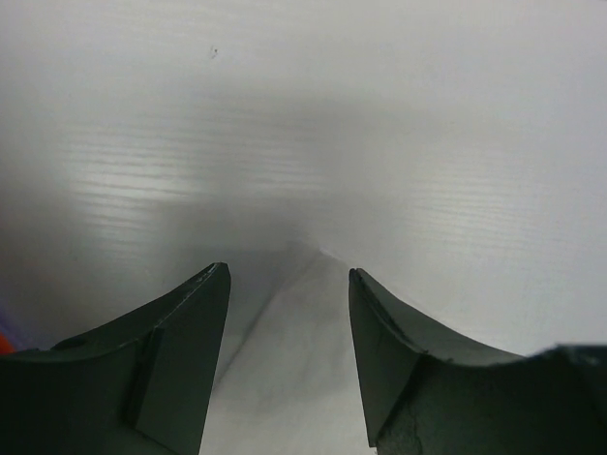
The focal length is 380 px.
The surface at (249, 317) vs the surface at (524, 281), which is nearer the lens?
the surface at (249, 317)

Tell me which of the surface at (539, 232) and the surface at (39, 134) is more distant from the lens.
the surface at (539, 232)

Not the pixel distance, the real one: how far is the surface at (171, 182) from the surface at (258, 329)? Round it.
0.07 meters

